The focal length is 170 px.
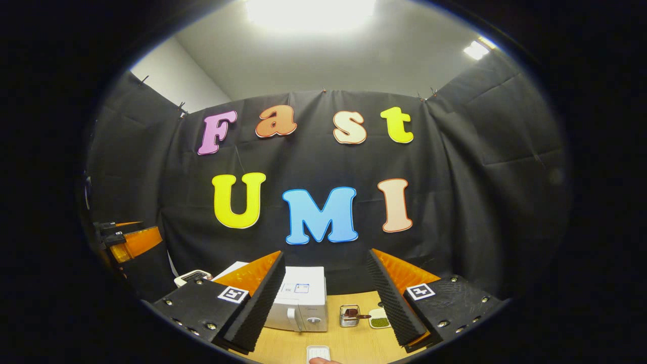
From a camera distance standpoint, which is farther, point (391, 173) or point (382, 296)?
point (391, 173)

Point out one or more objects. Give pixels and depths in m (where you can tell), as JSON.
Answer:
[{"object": "white tray", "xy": [319, 352]}, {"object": "wooden table", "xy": [283, 349]}, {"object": "small metal basket", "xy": [350, 314]}, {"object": "white microwave", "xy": [301, 298], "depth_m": 0.378}, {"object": "white toaster-like appliance", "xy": [192, 277]}]

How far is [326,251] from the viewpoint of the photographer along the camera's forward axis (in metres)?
0.717

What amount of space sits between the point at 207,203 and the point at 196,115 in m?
0.712

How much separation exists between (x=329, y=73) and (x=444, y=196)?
2.061m

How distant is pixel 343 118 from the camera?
824 mm

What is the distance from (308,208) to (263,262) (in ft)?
2.065

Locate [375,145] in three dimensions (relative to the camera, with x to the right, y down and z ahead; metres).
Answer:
(0.271, -0.238, 0.811)

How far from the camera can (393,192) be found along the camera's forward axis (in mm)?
776

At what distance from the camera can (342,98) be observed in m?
0.852

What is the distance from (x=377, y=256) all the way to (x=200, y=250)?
943 millimetres

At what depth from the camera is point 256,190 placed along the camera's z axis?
729mm

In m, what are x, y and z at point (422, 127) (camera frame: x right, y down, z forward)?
(0.616, -0.411, 0.824)

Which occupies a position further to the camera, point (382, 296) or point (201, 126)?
point (201, 126)

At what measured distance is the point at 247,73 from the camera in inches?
57.57

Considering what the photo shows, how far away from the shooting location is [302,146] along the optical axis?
785mm

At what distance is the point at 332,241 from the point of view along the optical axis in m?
0.728

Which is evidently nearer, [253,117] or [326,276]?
[326,276]
